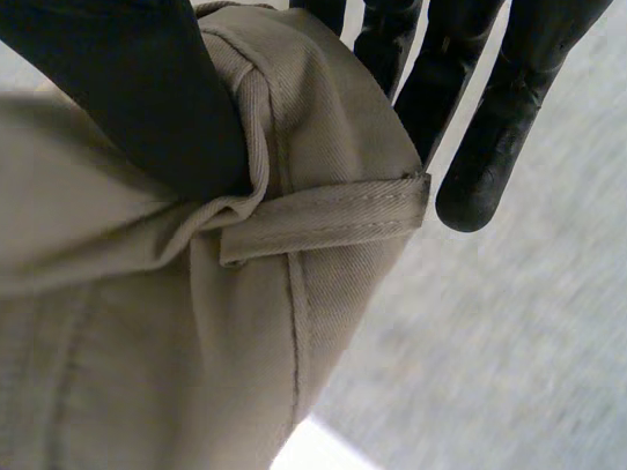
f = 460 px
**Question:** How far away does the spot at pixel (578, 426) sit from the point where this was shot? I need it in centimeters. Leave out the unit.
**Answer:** 57.3

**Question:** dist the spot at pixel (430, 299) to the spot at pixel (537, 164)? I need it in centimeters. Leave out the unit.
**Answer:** 21.5

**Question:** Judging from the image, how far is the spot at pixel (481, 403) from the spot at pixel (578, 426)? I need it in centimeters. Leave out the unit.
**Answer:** 12.3

